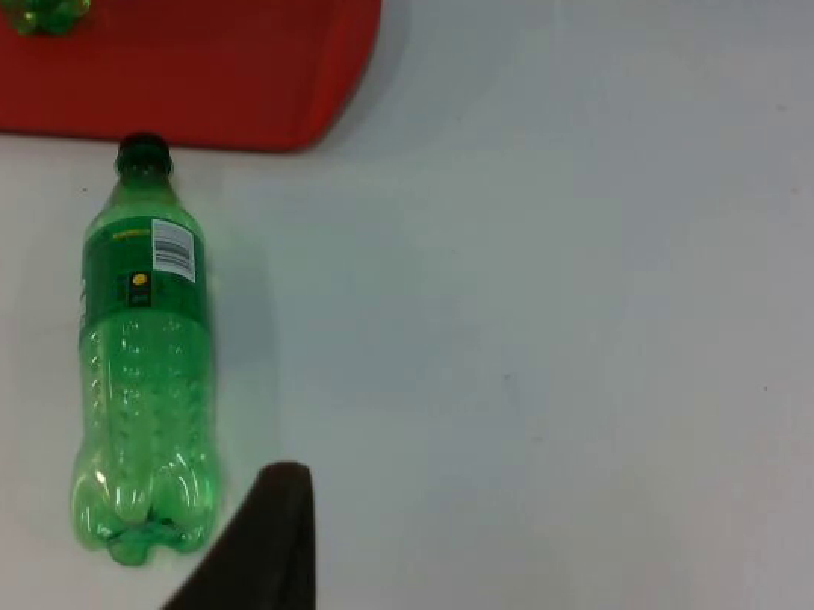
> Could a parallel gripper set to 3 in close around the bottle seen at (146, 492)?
Yes.
